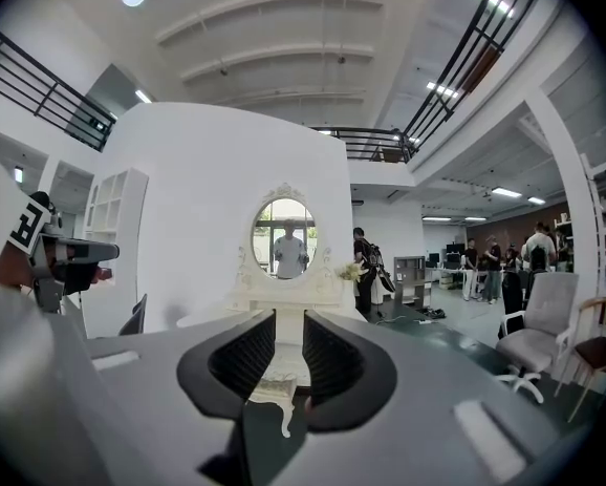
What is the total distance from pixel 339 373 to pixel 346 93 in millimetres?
5161

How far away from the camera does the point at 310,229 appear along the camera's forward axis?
993 millimetres

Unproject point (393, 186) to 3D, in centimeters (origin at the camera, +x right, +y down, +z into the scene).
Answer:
(156.4, -94.7, 244.4)

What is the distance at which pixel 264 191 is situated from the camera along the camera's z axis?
989mm

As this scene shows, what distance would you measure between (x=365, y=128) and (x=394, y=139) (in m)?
0.680

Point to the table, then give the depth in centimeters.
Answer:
(286, 309), 88.2 centimeters

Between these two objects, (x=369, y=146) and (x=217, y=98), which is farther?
(x=217, y=98)

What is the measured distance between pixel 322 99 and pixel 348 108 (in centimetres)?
81.4

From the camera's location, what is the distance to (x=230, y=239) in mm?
967

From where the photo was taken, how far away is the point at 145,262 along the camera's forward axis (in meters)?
0.977

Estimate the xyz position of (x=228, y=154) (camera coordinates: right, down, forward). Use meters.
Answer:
(-0.559, -0.667, 1.017)

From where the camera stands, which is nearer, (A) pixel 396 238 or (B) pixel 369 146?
(B) pixel 369 146

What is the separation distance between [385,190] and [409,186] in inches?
17.58

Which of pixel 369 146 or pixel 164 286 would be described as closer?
pixel 164 286

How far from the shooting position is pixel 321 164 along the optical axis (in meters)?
1.014

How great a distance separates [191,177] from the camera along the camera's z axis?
1.011 meters

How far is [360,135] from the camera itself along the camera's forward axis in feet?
8.537

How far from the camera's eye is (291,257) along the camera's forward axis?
38.72 inches
